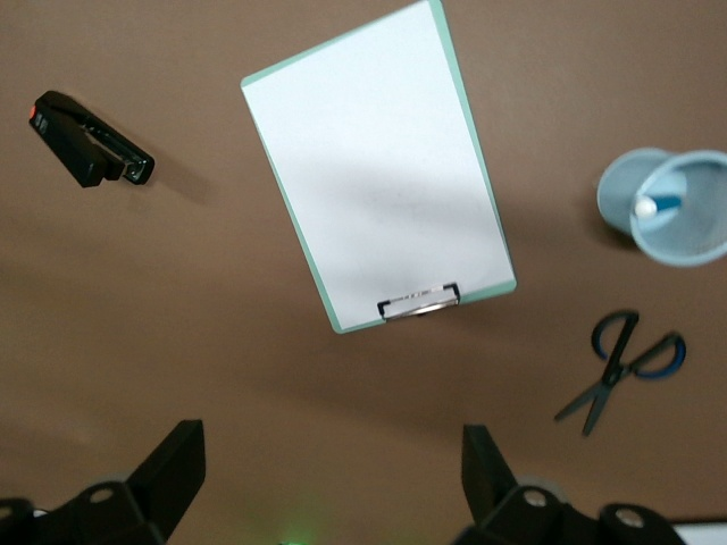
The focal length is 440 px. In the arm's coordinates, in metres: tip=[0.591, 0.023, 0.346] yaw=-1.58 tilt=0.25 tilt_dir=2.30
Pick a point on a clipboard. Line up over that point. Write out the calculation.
Clipboard: at (365, 122)
Going straight down, the gripper lands at: (410, 242)
Error right in the picture ≈ -0.050 m
Error up in the picture ≈ 0.130 m
Picture right, in the arm's axes = (cos(yaw), sin(yaw)) = (cos(-1.58), sin(-1.58)) = (-0.009, -1.000)
Picture up, in the arm's axes = (-sin(yaw), cos(yaw)) = (1.000, -0.009)
Move = error right × picture right + error up × picture up = -0.050 × (-0.009, -1.000) + 0.130 × (1.000, -0.009) = (0.130, 0.049) m
Target = tip + move = (0.591, 0.023) + (0.130, 0.049) = (0.721, 0.072) m
Length of the move = √(0.130² + 0.049²) = 0.139 m
Lined up already (within 0.02 m)? 0.139 ≥ 0.02, so no
